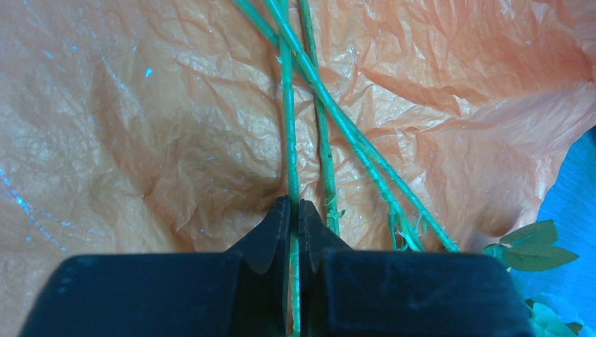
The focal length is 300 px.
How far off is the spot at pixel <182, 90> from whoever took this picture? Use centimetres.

11.5 centimetres, roughly.

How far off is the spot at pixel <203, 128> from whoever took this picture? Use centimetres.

12.1 centimetres, roughly.

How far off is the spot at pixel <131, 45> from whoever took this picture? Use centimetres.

10.5 centimetres, roughly.

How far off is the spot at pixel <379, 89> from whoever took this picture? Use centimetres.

16.2 centimetres, roughly.

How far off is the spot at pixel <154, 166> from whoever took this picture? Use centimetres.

11.4 centimetres, roughly.

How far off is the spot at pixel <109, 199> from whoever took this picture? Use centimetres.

11.0 centimetres, roughly.

